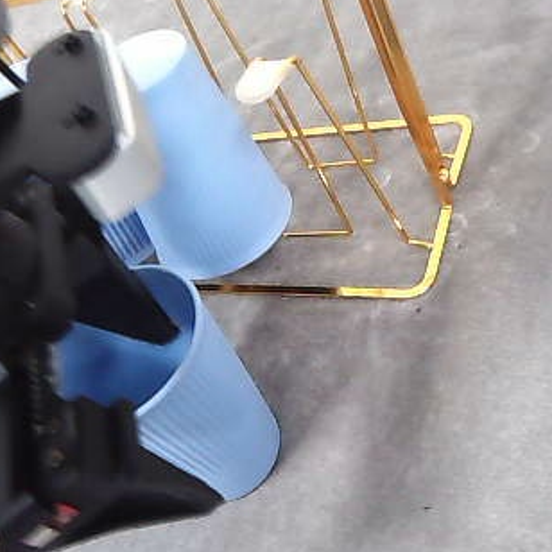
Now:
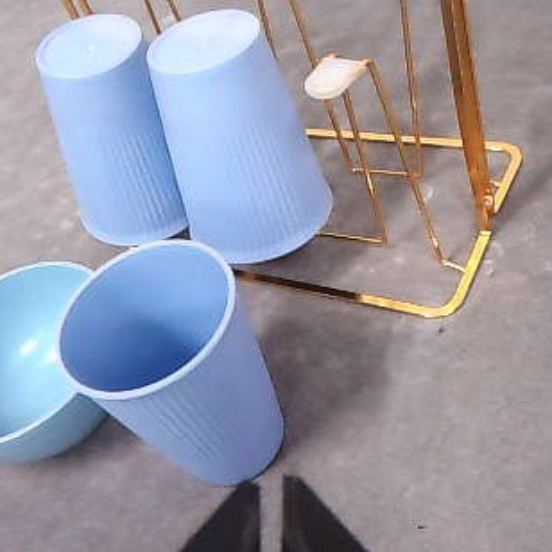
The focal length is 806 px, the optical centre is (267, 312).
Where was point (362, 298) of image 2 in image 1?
[337, 291]
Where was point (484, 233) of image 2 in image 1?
[446, 207]
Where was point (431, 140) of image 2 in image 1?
[380, 124]
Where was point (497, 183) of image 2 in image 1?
[451, 156]
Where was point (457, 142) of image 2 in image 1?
[403, 122]
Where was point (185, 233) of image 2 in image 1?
[153, 258]
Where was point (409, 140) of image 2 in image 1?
[356, 128]
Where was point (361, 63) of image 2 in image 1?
[286, 62]
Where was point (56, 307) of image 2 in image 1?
hidden
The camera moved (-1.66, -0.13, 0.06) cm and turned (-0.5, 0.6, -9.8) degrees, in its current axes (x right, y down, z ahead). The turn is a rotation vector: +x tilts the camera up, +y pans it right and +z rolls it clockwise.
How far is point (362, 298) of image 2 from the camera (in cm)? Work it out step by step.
Same point in image 1: (337, 291)
Lens distortion: small
Without the rotation = (337, 291) rotated by (0.5, -0.6, 9.8) degrees = (332, 296)
Shift in x = 332 - 362 = -30 px
Pixels from centre = 332 - 267 = 65 px
Depth = (focal length · move right - pixels from centre · move ahead) / shift = (806 · (-1.66) - 65 · 0.06) / (-30) = (-1337.96 - 3.9) / (-30) = -1341.86 / (-30) = 44.7 cm
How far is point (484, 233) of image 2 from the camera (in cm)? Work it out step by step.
Same point in image 1: (446, 207)
Lens distortion: small
Without the rotation = (446, 207) rotated by (0.5, -0.6, 9.8) degrees = (453, 231)
Shift in x = 453 - 484 = -31 px
Pixels from centre = 453 - 267 = 186 px
Depth = (focal length · move right - pixels from centre · move ahead) / shift = (806 · (-1.66) - 186 · 0.06) / (-31) = (-1337.96 - 11.16) / (-31) = -1349.12 / (-31) = 43.5 cm
